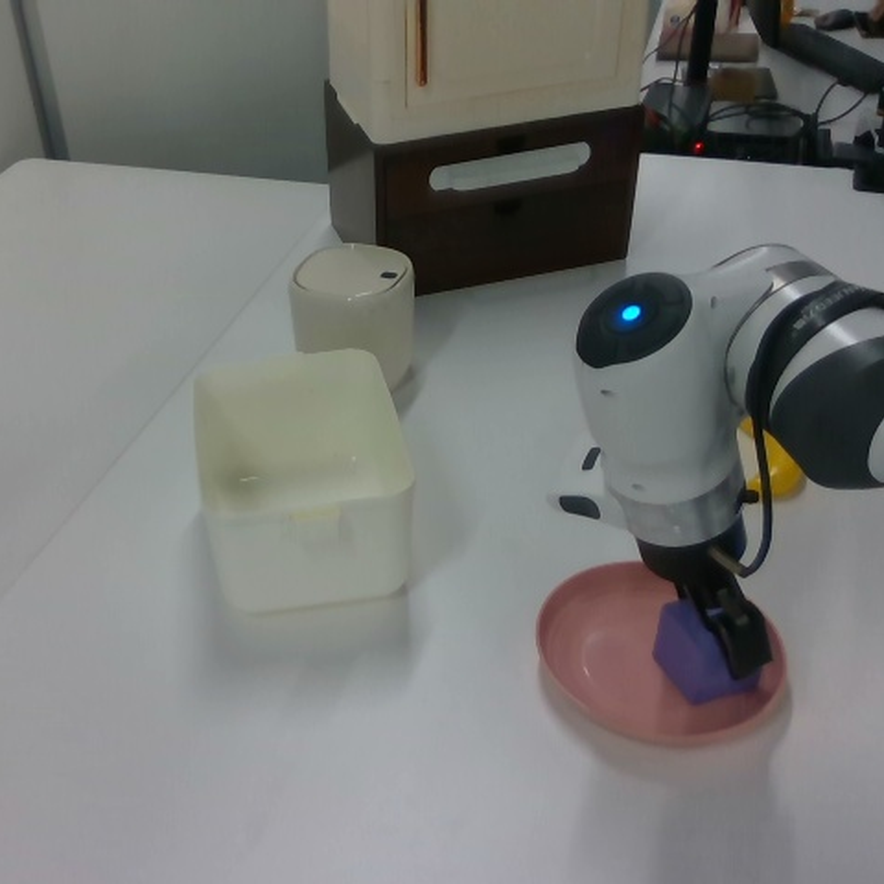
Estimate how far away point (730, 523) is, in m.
0.75
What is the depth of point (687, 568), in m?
0.78
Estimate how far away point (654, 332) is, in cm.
64.9
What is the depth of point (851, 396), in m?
0.61
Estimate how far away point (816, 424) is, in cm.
62.3
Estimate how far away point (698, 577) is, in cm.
78.7
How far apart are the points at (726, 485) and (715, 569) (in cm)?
8.5
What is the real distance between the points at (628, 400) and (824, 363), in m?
0.11
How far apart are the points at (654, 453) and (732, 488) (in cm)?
7.8
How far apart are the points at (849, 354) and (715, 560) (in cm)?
20.3
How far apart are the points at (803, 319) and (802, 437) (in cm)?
7.0
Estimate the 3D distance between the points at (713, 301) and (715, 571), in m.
0.22
